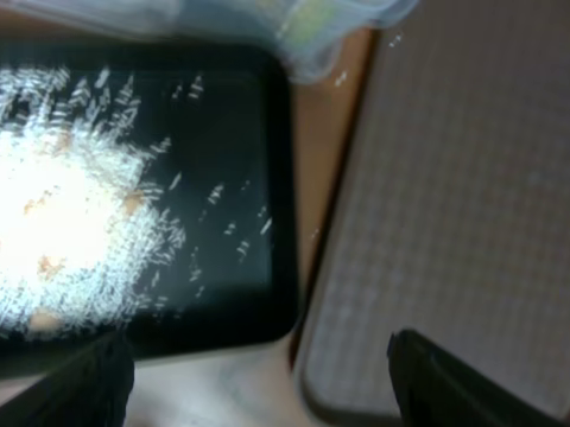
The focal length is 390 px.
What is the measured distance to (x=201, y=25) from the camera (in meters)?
0.238

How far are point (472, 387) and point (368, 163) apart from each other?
9.40 inches

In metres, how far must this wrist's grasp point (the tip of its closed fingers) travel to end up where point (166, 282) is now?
0.179

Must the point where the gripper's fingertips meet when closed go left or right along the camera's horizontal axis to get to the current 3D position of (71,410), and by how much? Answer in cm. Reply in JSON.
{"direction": "left", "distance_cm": 3.2}

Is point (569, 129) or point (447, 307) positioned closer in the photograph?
point (447, 307)

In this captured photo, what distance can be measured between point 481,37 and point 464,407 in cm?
32.7

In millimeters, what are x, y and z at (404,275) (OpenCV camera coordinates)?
(93, 49, 310)

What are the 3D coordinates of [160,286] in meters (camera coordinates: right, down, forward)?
(-0.085, 0.050, 0.257)

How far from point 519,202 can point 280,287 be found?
21.9cm

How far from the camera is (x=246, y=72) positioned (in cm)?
25.9

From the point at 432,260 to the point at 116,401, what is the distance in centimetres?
27.9

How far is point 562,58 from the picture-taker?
0.339 meters

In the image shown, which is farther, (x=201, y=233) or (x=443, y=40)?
(x=443, y=40)

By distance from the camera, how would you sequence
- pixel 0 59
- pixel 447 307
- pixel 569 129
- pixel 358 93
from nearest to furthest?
pixel 0 59 < pixel 358 93 < pixel 447 307 < pixel 569 129

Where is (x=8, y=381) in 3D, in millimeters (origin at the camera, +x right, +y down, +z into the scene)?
(-150, 92, 198)

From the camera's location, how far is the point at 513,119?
0.329m

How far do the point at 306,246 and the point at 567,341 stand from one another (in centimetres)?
26.7

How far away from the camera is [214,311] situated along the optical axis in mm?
269

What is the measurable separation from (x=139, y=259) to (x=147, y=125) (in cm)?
8.9

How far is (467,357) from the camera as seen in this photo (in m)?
0.334

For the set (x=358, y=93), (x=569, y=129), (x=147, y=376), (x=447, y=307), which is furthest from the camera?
(x=569, y=129)

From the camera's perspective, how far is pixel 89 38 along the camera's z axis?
0.214m

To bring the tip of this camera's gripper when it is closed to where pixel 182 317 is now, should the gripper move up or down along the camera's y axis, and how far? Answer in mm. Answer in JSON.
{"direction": "down", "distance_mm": 38}

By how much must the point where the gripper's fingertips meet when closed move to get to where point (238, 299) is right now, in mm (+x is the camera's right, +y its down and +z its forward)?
(-26, 27, 178)

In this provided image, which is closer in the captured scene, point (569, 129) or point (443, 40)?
point (443, 40)

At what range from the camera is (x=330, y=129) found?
0.286m

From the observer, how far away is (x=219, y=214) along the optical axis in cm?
26.4
